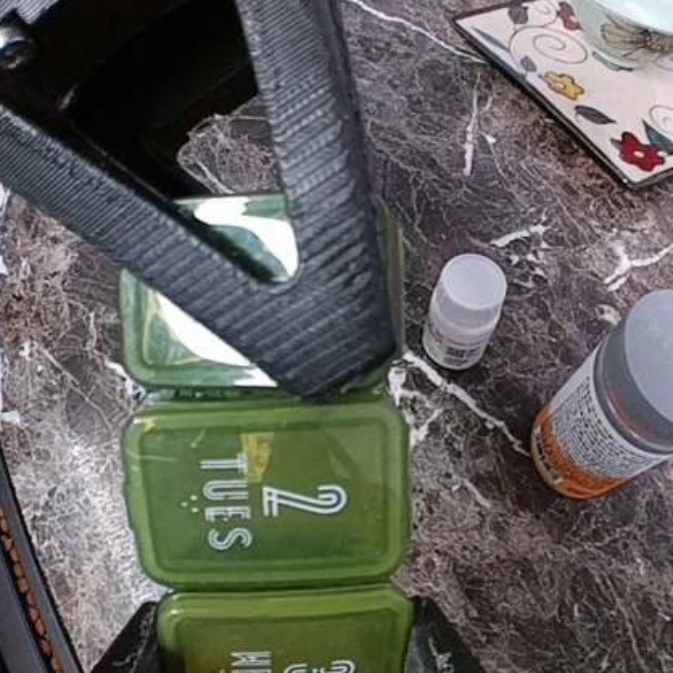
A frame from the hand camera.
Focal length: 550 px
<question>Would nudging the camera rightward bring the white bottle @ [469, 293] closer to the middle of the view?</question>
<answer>yes</answer>
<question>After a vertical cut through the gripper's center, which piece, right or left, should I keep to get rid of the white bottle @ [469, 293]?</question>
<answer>left</answer>
